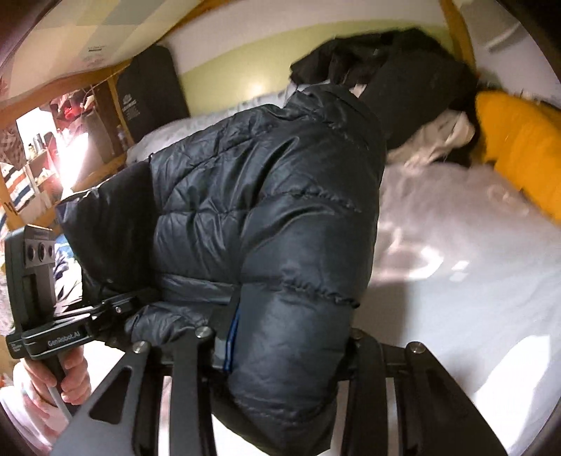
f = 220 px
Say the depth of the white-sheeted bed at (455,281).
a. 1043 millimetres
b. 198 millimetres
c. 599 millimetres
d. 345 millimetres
b
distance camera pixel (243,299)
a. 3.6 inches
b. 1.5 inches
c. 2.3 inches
a
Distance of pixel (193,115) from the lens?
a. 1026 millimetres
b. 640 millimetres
a
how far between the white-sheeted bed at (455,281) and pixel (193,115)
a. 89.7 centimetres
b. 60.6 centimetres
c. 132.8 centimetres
c
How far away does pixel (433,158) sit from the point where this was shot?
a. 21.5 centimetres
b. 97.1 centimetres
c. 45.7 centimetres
c
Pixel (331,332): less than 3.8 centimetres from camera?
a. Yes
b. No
b
